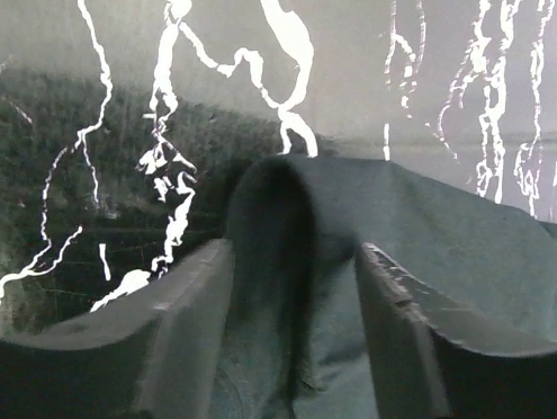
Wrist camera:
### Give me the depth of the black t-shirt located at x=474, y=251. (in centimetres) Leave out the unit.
21.3

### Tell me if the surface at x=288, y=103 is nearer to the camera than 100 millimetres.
No

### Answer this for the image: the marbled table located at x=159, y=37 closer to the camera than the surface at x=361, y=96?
Yes

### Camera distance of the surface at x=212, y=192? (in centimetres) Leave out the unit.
15.2

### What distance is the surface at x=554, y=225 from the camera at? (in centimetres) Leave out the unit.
25.3

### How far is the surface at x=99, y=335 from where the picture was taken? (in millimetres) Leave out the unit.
74

